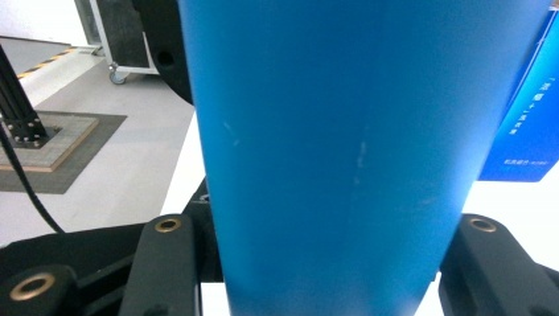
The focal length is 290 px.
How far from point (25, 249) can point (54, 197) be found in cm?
103.6

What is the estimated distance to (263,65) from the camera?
39 millimetres

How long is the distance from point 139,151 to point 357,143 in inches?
60.04

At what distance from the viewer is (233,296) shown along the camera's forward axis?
0.07 m

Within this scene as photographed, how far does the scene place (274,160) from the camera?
0.151 ft

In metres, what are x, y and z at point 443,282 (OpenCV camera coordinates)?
(0.044, 0.033, 0.076)

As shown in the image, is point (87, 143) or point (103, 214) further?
point (87, 143)

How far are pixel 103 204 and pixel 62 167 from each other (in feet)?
1.11

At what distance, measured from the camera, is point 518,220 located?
259mm

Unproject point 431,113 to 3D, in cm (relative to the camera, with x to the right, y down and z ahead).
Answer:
(2.1, -0.6, 4.0)

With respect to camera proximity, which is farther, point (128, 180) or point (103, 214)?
point (128, 180)

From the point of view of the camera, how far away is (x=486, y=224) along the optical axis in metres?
0.08

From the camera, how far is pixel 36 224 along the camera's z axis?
1051 millimetres

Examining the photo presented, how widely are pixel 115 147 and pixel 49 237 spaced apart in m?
1.22

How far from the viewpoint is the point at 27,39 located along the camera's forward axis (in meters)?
2.50

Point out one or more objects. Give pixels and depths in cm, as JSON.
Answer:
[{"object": "blue bottle", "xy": [357, 151], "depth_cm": 4.3}]

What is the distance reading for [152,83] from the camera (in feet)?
6.60
